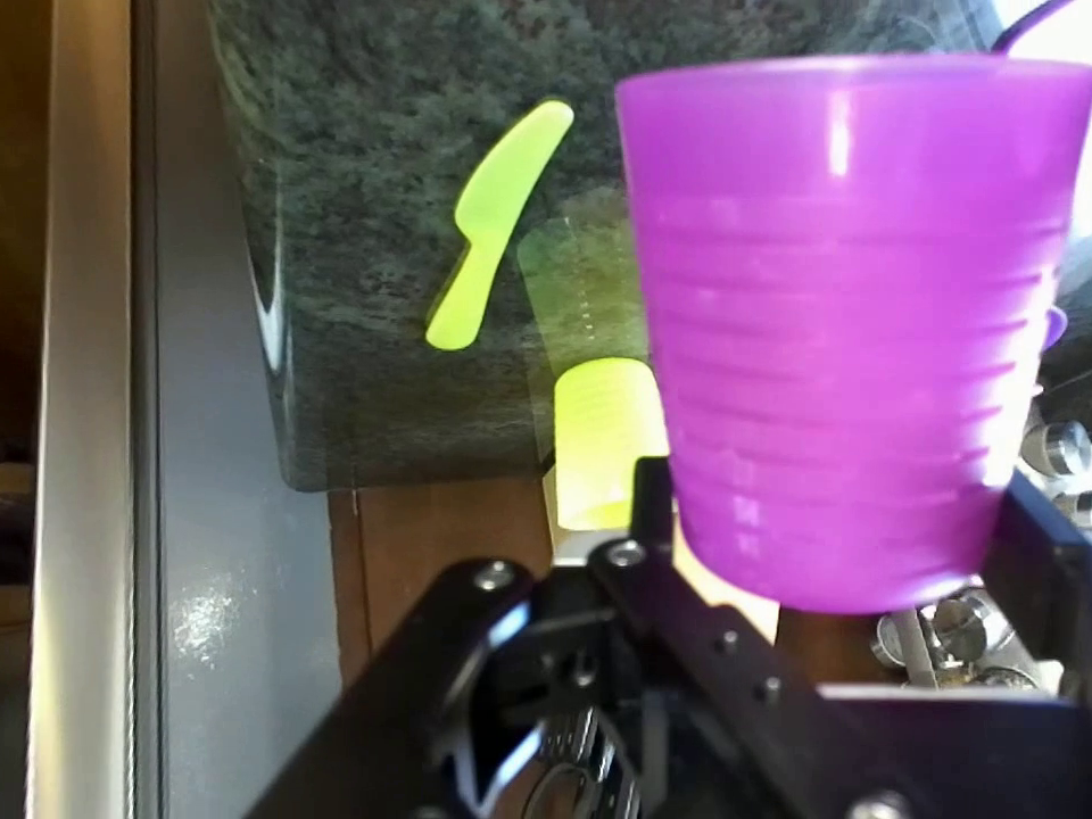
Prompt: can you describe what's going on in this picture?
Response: a black gripper is holding a purple-pink plastic cup up close to the camera. below it there's a dark speckled countertop with a yellow-green toy knife on it and a yellow-green cup nearby. an open area under the counter edge shows brown wood and some shiny metal items.

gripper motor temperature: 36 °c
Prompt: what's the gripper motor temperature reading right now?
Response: 36 °c

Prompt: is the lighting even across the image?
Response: no, the right side is very bright and washed out while the far left is quite dark.

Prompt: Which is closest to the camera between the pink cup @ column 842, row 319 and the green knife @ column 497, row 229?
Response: the pink cup

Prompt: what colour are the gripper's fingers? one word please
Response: black

